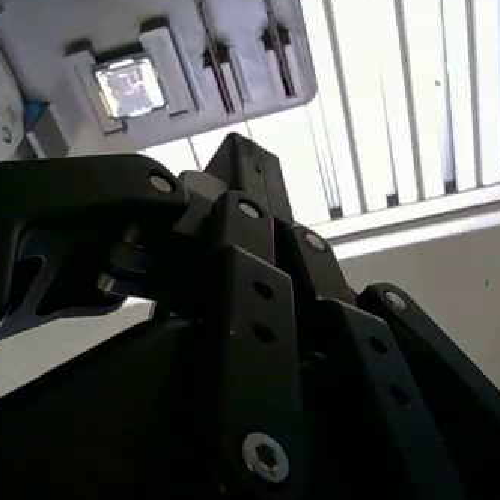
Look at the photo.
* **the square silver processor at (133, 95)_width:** 3.5 centimeters
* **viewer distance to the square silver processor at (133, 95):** 35.1 centimeters
